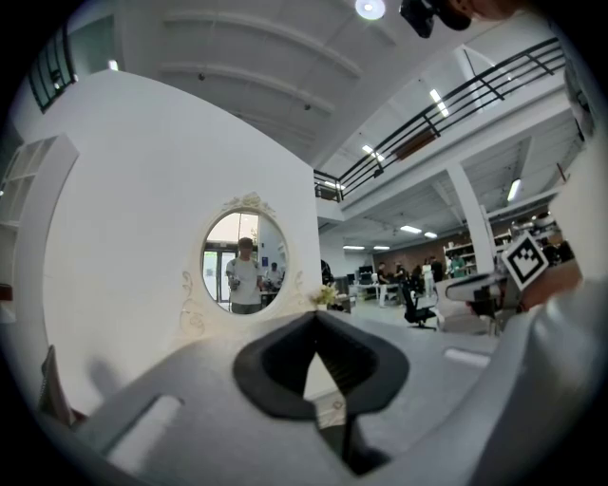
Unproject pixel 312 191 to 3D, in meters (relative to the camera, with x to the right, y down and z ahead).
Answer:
(0.023, -0.423, 1.178)

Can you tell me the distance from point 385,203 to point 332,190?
161.7cm

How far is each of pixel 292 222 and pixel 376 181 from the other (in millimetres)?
2501

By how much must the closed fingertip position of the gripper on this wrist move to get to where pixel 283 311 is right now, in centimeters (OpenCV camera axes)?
(-16.1, 36.9, 68.7)

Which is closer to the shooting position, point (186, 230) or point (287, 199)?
point (186, 230)

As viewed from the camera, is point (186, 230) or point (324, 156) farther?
point (324, 156)

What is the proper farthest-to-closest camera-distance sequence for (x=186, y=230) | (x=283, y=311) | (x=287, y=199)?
(x=287, y=199)
(x=283, y=311)
(x=186, y=230)

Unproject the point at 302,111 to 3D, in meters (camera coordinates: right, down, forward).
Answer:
(-0.186, -3.573, 3.158)

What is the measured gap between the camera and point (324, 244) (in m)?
4.82

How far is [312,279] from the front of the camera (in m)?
0.96

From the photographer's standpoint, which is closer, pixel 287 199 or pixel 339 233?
pixel 287 199

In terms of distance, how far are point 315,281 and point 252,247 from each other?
0.48m

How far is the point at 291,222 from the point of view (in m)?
0.99

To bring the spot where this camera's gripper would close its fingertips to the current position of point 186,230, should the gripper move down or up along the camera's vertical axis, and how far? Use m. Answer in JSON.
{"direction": "up", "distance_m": 0.111}

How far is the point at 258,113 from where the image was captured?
3050 mm

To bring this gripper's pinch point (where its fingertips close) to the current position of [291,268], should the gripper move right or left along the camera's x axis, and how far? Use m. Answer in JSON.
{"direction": "left", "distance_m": 0.122}

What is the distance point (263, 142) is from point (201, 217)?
2.622 ft

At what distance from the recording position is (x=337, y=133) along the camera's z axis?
3.57m

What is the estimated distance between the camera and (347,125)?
3276 mm

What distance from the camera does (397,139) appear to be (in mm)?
2553

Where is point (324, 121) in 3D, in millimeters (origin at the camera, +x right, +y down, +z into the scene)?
(440, -3489, 3480)

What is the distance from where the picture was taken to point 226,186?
791 millimetres

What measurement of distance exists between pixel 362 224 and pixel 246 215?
160.96 inches

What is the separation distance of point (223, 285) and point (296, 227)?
1.946 feet

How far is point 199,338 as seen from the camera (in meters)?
0.54

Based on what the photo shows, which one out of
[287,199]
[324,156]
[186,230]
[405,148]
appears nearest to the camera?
[186,230]

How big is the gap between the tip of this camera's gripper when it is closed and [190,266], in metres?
0.79
